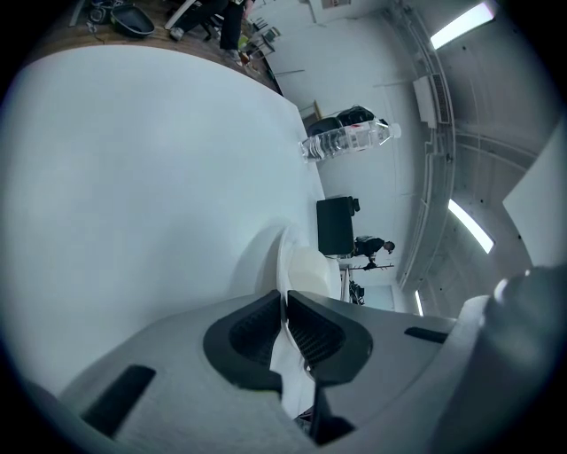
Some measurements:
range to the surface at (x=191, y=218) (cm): 7.0
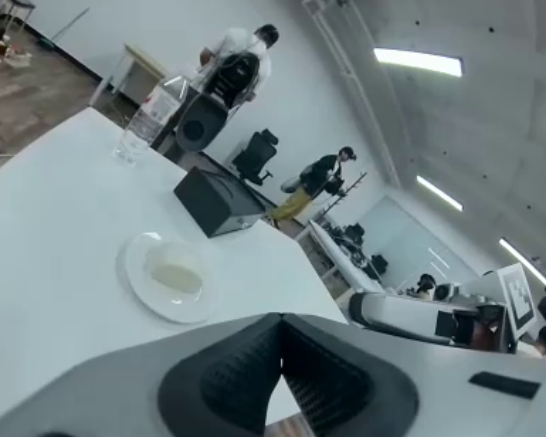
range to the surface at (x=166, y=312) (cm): 23.7
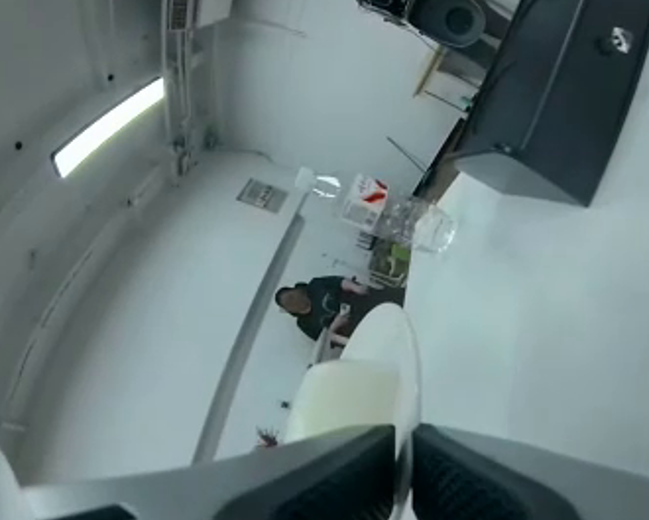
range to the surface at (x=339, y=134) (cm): 345.0
